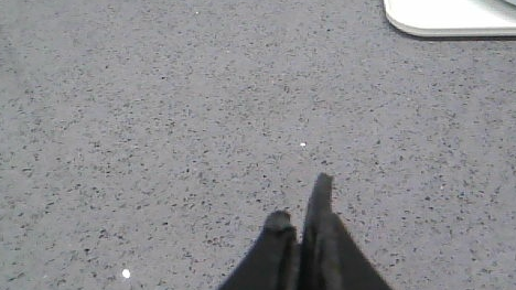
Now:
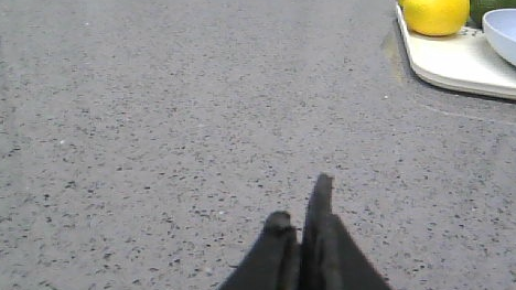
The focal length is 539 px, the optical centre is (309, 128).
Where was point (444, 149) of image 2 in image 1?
[418, 119]
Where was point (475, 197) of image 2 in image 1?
[444, 172]
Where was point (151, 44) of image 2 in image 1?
[138, 40]
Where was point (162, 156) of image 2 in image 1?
[171, 183]
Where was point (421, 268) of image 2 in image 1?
[398, 261]
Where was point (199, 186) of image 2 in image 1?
[207, 212]
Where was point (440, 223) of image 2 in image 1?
[413, 209]
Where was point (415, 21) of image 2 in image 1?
out of view
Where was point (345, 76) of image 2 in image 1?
[324, 41]
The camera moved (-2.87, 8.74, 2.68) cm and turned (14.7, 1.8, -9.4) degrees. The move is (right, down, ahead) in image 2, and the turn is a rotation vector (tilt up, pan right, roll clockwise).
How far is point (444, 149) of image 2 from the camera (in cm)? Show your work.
Match in image 1: (418, 119)
Lens distortion: small
Corrected for the turn = (418, 119) rotated by (-14.7, -1.8, 9.4) degrees = (392, 276)
Disparity in y = 276 - 149 = 127 px
Pixels from centre = 276 - 128 = 148 px
Depth = (focal length * move down - pixels from centre * move ahead) / disparity = (539 * 8.74 - 148 * 2.68) / 127 = (4710.86 - 396.64) / 127 = 4314.22 / 127 = 34.0 cm
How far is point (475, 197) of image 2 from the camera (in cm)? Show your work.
Match in image 1: (444, 172)
Lens distortion: small
Corrected for the turn = (444, 172) rotated by (-14.7, -1.8, 9.4) degrees = (413, 338)
Disparity in y = 338 - 197 = 141 px
Pixels from centre = 338 - 128 = 210 px
Depth = (focal length * move down - pixels from centre * move ahead) / disparity = (539 * 8.74 - 210 * 2.68) / 141 = (4710.86 - 562.8) / 141 = 4148.06 / 141 = 29.4 cm
